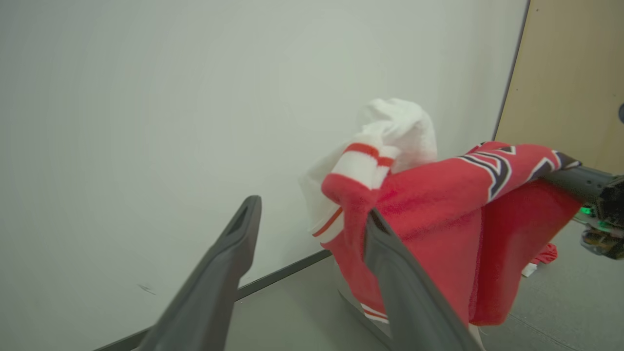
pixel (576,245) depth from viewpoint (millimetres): 520
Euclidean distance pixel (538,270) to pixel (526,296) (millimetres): 82
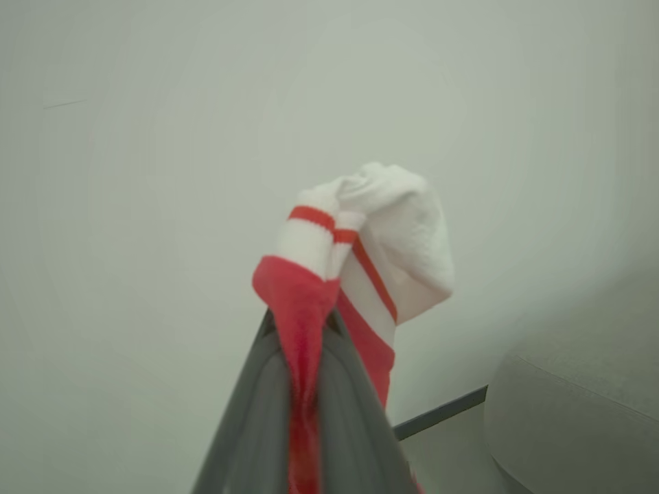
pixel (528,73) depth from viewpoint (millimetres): 835
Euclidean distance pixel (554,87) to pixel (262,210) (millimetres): 802
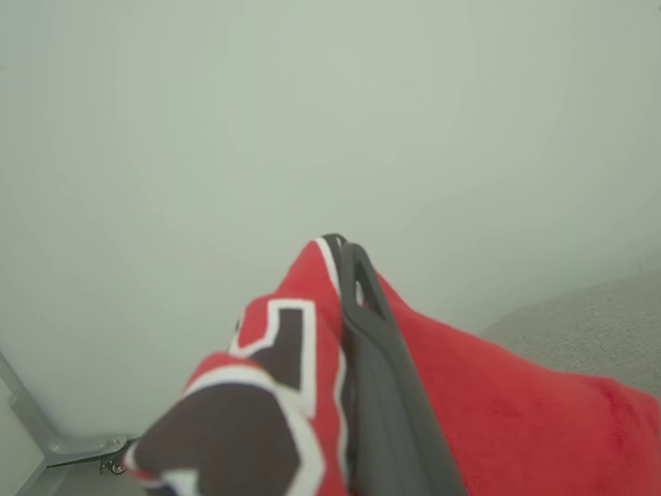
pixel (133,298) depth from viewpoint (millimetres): 875
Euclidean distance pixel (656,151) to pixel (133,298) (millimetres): 986
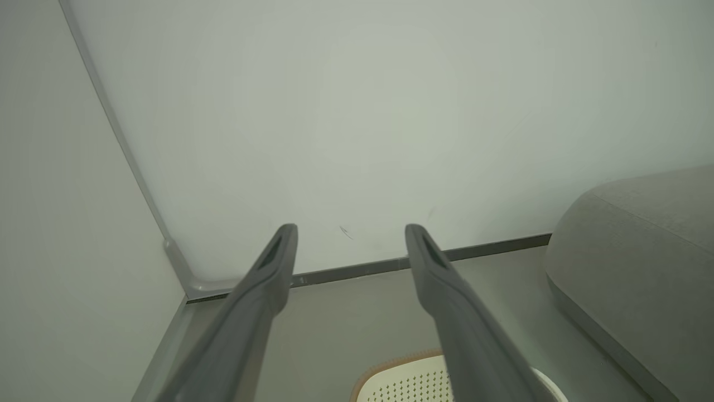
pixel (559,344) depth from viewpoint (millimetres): 658
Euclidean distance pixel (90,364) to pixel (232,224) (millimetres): 444
